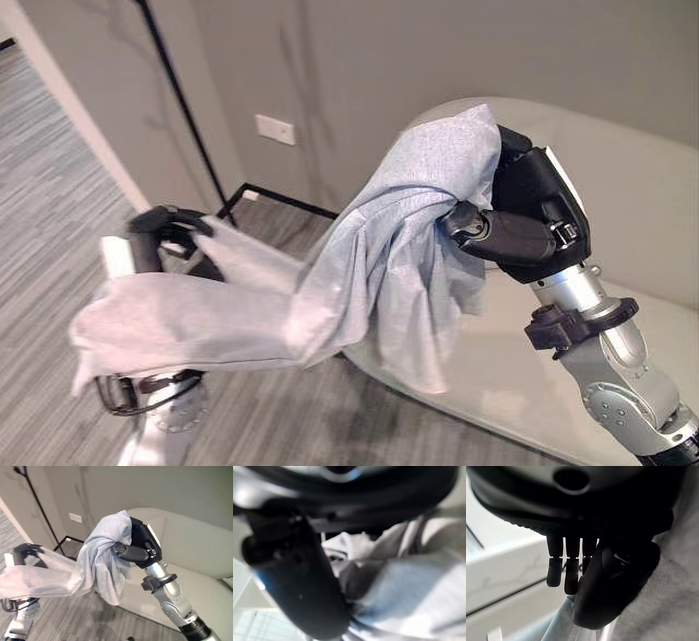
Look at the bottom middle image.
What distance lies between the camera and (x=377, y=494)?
0.060m

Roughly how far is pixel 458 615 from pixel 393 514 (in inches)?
2.45

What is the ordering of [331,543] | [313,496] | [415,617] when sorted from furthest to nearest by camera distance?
[331,543]
[415,617]
[313,496]

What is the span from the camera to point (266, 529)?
0.201ft

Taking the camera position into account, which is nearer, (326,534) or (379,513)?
(379,513)

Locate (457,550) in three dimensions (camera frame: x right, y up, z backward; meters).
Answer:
(0.060, 0.001, -0.075)

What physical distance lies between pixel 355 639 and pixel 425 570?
0.238 ft

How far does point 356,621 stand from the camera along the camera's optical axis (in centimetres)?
9.4

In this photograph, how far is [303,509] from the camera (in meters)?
0.064

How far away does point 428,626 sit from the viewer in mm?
75

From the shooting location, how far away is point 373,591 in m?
0.088

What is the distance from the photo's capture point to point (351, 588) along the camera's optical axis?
0.094 metres

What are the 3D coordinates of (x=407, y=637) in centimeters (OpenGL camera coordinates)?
(3.9, -5.6, -8.6)

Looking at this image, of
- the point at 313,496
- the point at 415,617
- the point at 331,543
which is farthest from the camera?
the point at 331,543

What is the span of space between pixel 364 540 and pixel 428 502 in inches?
2.00

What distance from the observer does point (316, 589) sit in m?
0.075

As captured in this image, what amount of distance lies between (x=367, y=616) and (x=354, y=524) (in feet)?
0.205

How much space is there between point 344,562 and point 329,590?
0.109ft

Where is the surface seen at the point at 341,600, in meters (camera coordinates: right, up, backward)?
(-0.005, -0.031, -0.086)

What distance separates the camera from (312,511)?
65 millimetres

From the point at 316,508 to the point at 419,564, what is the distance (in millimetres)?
66

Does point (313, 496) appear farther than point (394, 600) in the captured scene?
No

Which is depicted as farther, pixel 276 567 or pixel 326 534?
pixel 326 534
